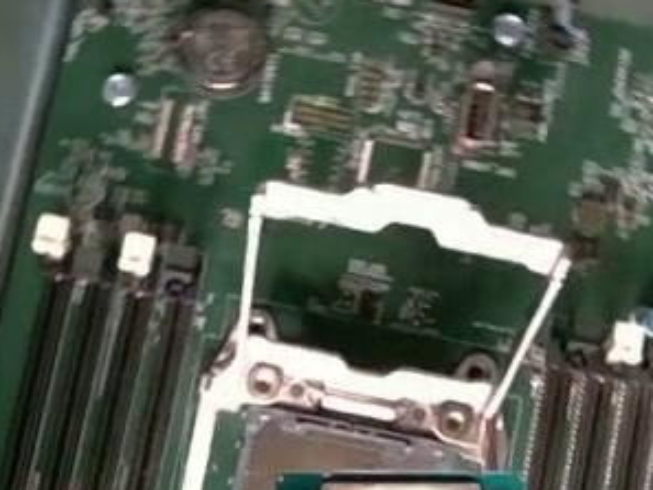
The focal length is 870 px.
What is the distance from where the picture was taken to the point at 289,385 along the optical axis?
0.693 feet

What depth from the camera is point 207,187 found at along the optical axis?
219mm

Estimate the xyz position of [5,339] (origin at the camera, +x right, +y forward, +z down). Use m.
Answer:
(-0.079, 0.214, 0.023)

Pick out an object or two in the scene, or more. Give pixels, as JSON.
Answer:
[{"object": "cpu cover", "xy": [401, 209]}]

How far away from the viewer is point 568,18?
0.632 ft

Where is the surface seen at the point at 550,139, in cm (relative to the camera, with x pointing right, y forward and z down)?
(5.7, 22.1, -2.7)

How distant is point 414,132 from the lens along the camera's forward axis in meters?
0.221

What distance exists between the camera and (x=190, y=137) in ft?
0.722

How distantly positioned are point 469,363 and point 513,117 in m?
0.063

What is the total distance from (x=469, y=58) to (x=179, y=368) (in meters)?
0.107

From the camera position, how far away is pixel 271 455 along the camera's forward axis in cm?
21.0

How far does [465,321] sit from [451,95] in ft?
0.189

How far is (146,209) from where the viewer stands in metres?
0.219

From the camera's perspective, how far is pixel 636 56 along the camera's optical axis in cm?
22.3

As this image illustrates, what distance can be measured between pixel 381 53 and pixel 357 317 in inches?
2.66
